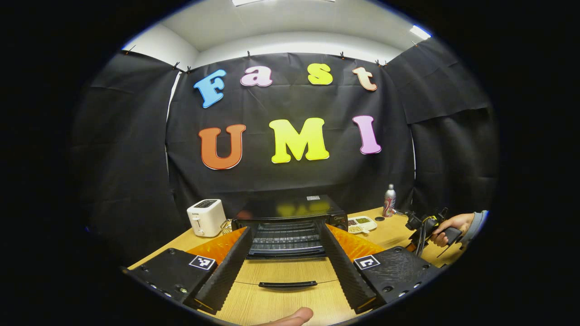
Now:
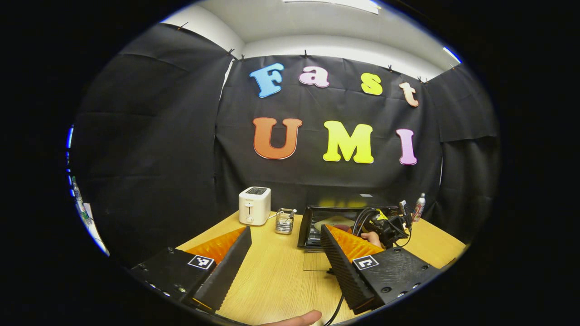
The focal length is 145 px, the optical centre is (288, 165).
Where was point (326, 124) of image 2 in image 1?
[271, 124]
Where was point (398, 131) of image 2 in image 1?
[354, 119]
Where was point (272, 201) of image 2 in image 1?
[226, 212]
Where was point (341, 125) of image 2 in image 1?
[288, 123]
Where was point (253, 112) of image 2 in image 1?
[198, 124]
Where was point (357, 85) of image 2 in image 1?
[303, 78]
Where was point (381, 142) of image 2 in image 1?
[335, 134]
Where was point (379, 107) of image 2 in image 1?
[330, 98]
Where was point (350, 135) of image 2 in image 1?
[298, 131]
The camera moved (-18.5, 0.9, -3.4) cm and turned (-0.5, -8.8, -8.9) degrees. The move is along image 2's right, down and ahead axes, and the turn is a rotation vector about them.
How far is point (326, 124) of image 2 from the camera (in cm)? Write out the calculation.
Same point in image 1: (271, 124)
Lens distortion: too large to triangulate
Depth by eye ≈ 92.8 cm
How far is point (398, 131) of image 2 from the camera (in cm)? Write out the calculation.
Same point in image 1: (354, 119)
Lens distortion: too large to triangulate
Depth by eye ≈ 83.7 cm
